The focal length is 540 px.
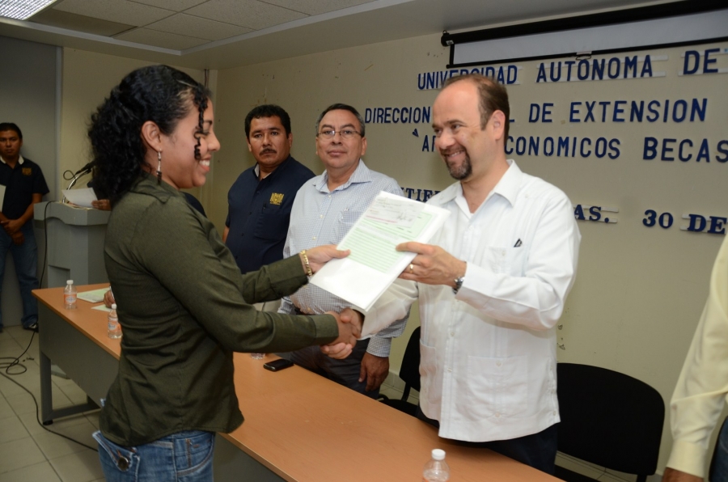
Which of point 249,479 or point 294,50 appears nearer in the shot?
point 249,479

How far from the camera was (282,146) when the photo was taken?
3.24 m

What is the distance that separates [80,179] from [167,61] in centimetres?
165

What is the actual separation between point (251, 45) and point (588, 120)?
322 cm

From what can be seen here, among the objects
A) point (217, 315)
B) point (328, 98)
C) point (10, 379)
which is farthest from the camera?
point (328, 98)

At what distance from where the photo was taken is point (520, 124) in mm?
3568

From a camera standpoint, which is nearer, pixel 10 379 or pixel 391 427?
pixel 391 427

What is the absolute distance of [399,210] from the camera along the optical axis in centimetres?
153

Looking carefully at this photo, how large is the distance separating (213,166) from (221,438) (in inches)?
211

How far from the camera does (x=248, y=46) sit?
16.7 ft

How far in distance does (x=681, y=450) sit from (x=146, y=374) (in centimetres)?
114

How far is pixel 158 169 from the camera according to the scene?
1237 millimetres

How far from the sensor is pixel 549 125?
3.42 metres

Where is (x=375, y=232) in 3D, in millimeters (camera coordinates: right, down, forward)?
(33, -24, 1519)

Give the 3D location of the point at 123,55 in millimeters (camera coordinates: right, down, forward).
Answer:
(-2710, -2091, 6031)

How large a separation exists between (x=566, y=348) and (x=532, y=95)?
64.9 inches

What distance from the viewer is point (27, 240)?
549 cm

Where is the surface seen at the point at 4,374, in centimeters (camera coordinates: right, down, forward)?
(-288, 107, 429)

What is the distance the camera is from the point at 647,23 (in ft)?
9.57

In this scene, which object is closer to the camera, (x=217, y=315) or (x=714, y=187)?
(x=217, y=315)

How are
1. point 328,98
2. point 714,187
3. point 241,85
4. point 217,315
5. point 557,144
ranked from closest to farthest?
1. point 217,315
2. point 714,187
3. point 557,144
4. point 328,98
5. point 241,85

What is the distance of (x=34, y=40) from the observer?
545 cm

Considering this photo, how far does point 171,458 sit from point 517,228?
1088 millimetres
